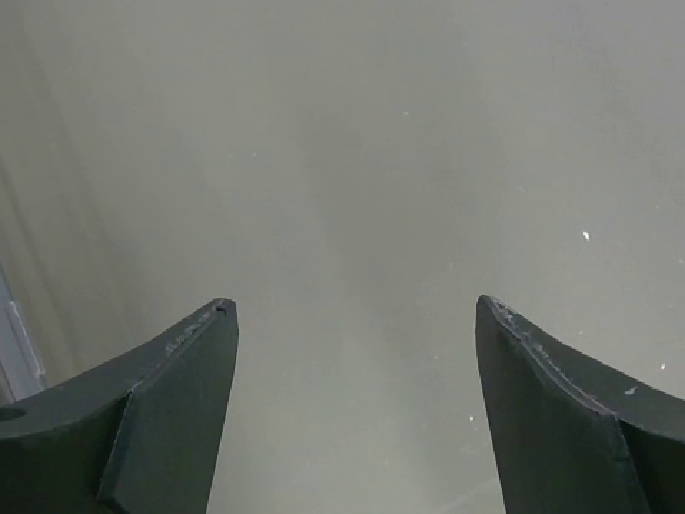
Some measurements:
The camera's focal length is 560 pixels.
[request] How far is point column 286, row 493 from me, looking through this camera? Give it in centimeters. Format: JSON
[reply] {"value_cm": 34.1}
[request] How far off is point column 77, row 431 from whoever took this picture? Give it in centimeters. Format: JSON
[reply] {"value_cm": 6.8}
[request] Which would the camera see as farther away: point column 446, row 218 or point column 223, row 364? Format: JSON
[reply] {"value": "point column 446, row 218"}
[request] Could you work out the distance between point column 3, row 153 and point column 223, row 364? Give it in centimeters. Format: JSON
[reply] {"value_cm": 29.2}
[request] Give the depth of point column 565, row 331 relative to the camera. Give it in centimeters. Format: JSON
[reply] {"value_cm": 38.6}
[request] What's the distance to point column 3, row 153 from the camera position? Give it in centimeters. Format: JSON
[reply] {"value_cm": 34.6}
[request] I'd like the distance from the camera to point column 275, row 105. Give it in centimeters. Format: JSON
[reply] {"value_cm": 38.0}
